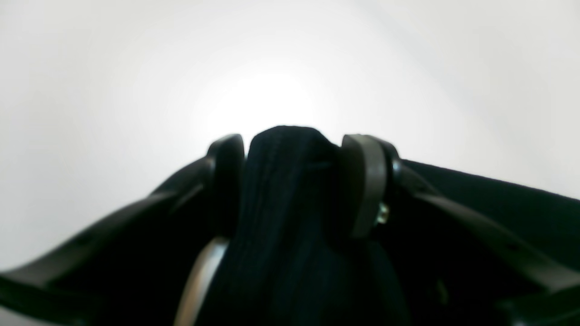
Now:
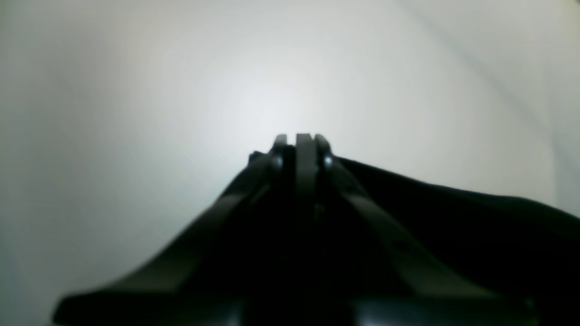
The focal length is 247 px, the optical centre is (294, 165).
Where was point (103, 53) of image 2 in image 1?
out of view
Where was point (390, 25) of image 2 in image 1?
[451, 111]
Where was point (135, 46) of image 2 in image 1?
out of view
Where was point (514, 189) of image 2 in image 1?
out of view
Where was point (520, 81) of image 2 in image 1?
out of view
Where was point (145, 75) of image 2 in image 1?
out of view
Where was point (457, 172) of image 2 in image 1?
out of view
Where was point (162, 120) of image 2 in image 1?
out of view
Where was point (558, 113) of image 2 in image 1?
out of view
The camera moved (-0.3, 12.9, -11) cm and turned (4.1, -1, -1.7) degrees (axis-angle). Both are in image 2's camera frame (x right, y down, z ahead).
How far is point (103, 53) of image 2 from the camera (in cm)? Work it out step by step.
Same point in image 1: out of view, so can't triangulate
Depth ~ 20.0 cm
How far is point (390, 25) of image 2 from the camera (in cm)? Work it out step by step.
Same point in image 1: (451, 111)
Lens distortion: small
With the camera's turn undone = (451, 111) rotated by (-4.1, 1, 1.7) degrees = (456, 133)
Parallax in y = 133 - 25 = 108 px
Pixels from centre = 133 - 165 = -32 px
Depth = (focal length * move down - pixels from centre * move ahead) / parallax = (247 * 12.9 - (-32) * (-11)) / 108 = (3186.3 - 352) / 108 = 2834.3 / 108 = 26.2 cm
